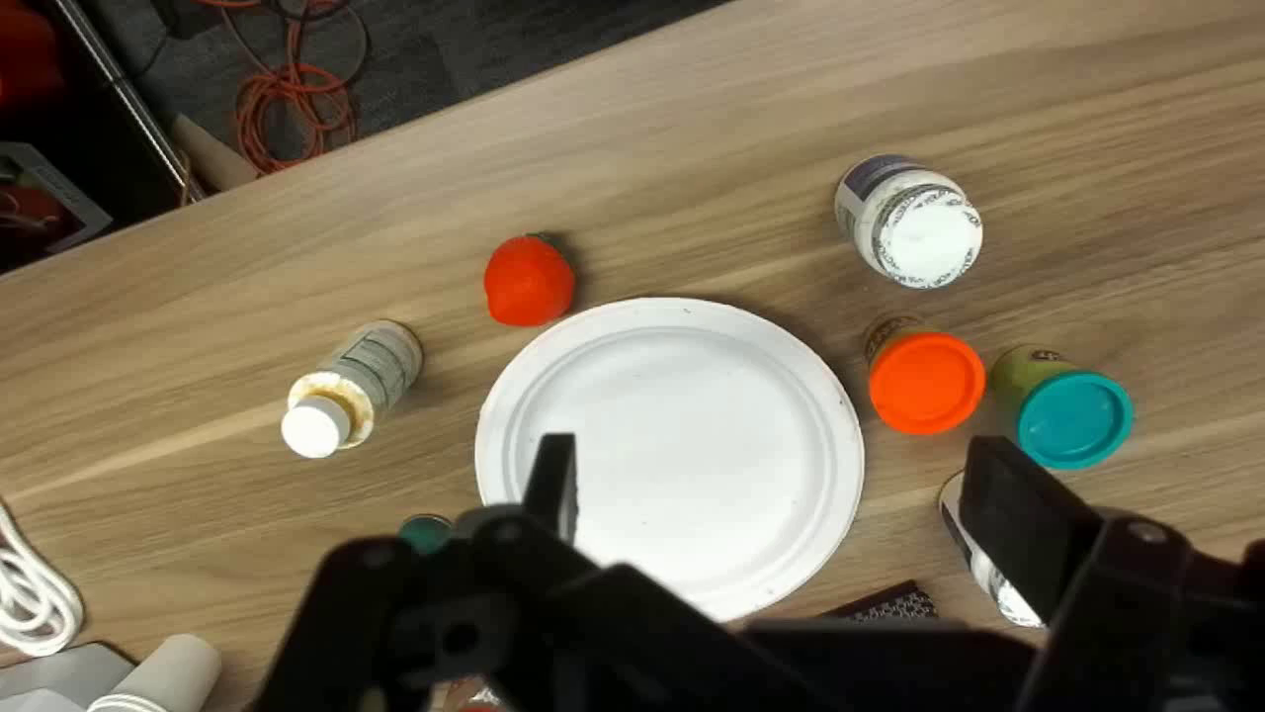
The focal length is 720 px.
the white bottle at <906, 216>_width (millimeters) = 45
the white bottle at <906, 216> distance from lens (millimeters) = 281
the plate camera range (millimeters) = 411
